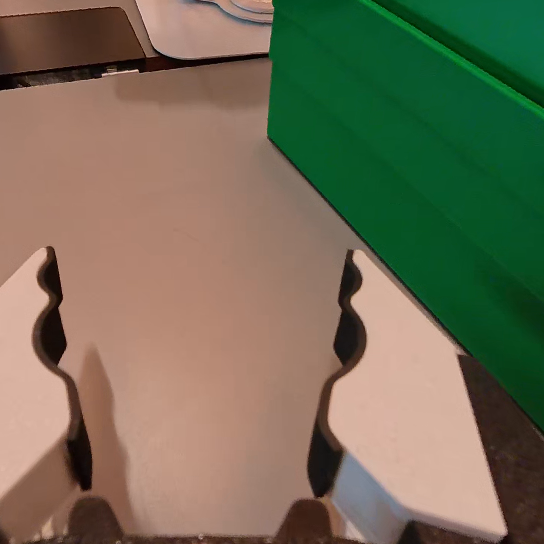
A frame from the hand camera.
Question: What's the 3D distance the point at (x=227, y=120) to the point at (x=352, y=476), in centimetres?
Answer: The vector from the point at (x=227, y=120) to the point at (x=352, y=476) has a length of 26.6 cm.

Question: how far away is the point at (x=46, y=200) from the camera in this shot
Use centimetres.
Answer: The z-distance from the camera to the point at (x=46, y=200) is 21.9 cm.

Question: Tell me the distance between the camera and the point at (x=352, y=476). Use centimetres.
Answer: From the lens, the point at (x=352, y=476) is about 6.9 cm away.

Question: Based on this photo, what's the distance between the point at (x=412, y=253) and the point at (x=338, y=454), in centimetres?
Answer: distance from the point at (x=412, y=253) to the point at (x=338, y=454) is roughly 15.6 cm

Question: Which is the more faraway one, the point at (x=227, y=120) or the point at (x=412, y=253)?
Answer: Of the point at (x=227, y=120) and the point at (x=412, y=253), the more distant from the viewpoint is the point at (x=227, y=120).

